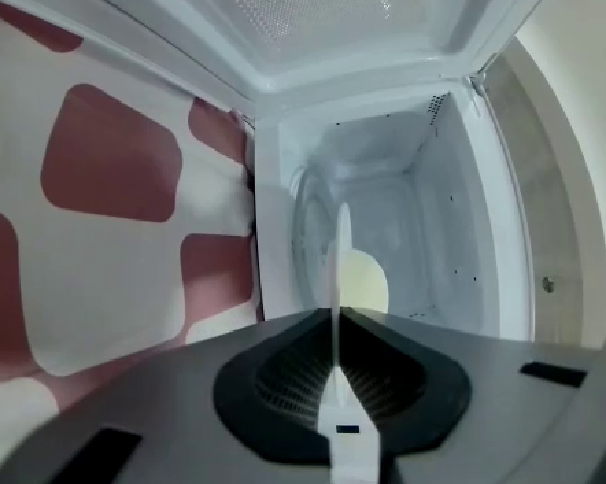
Report the depth value at the spot at pixel (284, 89).
[a] 8.8 centimeters
[b] 14.2 centimeters
b

Determine the distance from the spot at pixel (284, 89) to the spot at pixel (295, 18).
[a] 3.5 centimeters
[b] 11.9 centimeters
[c] 1.9 centimeters
[d] 6.5 centimeters
d

How distant is the spot at pixel (218, 32) from the spot at pixel (240, 257)?
[a] 17.8 centimeters
[b] 64.8 centimeters
[c] 34.0 centimeters
a

How far off is the spot at pixel (240, 257) from whoever took this picture?
[a] 32.5 centimeters
[b] 19.8 centimeters
b

